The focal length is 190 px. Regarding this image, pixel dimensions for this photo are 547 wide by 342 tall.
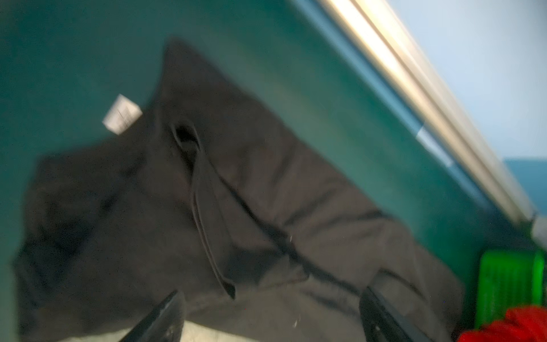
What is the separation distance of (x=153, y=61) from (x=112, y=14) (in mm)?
48

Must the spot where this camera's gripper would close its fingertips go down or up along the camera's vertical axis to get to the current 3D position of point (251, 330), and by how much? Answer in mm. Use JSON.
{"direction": "down", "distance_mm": 115}

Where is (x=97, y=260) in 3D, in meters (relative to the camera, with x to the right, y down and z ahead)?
(-0.150, 0.066, 0.164)

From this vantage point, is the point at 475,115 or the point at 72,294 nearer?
the point at 72,294

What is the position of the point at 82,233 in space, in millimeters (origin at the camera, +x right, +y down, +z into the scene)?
(-161, 44, 162)

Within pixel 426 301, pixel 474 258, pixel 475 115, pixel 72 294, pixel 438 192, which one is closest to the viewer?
pixel 72 294

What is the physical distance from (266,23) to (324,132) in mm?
153

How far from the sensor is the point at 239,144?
0.22 meters

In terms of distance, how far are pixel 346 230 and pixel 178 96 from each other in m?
0.27

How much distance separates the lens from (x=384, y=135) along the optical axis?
1.093 feet

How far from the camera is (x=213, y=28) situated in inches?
8.64

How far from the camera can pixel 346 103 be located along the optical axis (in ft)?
0.98

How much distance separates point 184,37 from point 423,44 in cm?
29.2

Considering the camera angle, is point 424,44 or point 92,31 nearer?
point 92,31

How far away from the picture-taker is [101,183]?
0.17 metres

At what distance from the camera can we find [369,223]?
0.30 m

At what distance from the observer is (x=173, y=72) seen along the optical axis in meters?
0.20

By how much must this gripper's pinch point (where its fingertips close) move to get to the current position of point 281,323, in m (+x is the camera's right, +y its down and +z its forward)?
(0.014, 0.119, 0.144)

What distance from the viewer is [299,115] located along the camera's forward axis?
0.26 m

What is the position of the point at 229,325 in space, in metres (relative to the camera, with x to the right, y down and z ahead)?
(-0.046, 0.154, 0.213)

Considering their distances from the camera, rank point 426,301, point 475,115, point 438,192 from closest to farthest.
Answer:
point 475,115 → point 426,301 → point 438,192

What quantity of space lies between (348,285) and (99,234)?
0.31 meters

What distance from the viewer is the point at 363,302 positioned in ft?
0.29

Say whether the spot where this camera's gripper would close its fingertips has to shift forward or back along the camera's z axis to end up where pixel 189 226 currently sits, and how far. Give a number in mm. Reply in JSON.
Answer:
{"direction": "forward", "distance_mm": 100}

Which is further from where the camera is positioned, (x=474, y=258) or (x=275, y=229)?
(x=474, y=258)

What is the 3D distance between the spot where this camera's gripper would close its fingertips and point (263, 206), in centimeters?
13.8

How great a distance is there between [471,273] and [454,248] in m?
0.09
